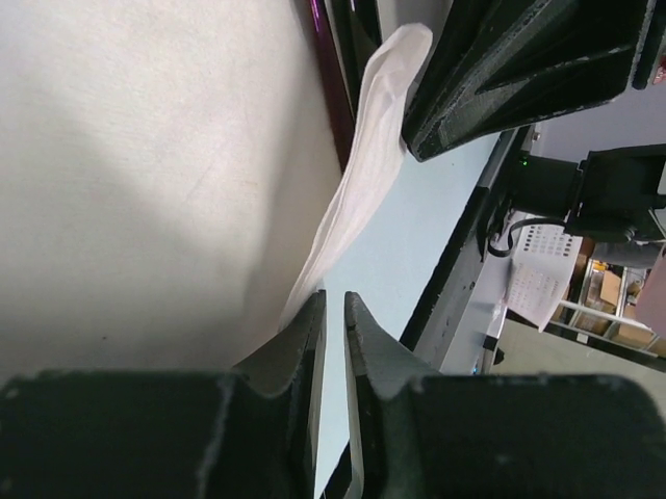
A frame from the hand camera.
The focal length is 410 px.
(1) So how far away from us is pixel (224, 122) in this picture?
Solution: 0.089 metres.
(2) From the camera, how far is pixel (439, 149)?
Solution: 0.169 metres.
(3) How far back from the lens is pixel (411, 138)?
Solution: 0.164 metres.
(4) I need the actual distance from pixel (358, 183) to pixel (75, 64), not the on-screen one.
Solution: 0.086 metres.
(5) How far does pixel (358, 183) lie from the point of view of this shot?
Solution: 0.134 metres.
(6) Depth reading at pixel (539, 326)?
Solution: 0.965 metres.
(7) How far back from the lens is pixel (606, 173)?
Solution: 0.382 metres.
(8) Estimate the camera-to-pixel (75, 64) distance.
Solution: 0.061 metres.
